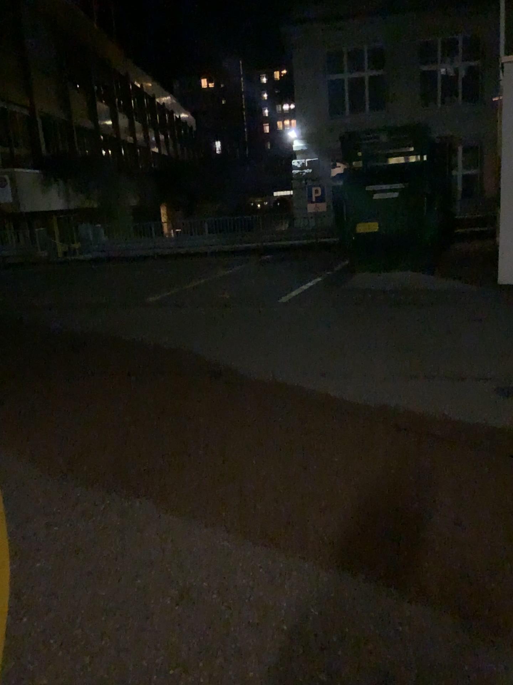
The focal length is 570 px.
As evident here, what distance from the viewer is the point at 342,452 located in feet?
11.6

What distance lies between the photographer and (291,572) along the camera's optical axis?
7.80ft

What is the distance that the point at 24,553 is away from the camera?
2613 millimetres

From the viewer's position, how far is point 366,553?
246 cm

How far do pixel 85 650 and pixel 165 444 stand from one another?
1.83 meters

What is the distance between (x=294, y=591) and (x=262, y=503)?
73 cm

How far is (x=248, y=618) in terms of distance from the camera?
2.12m

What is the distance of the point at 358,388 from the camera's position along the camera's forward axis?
15.6 ft

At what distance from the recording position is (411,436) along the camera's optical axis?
3742 millimetres

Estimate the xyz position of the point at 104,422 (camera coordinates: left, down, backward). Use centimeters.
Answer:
(113, 65, -425)

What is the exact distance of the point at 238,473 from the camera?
10.9 ft

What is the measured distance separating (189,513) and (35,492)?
97 cm

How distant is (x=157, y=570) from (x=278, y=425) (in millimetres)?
1730

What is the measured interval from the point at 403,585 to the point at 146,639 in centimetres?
100

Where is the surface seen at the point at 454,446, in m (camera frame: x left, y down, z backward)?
(-1.23, 0.69, -3.52)

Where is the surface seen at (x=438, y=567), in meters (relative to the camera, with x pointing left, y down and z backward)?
(-0.75, 0.95, -2.34)

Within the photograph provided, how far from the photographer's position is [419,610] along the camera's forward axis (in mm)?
2100
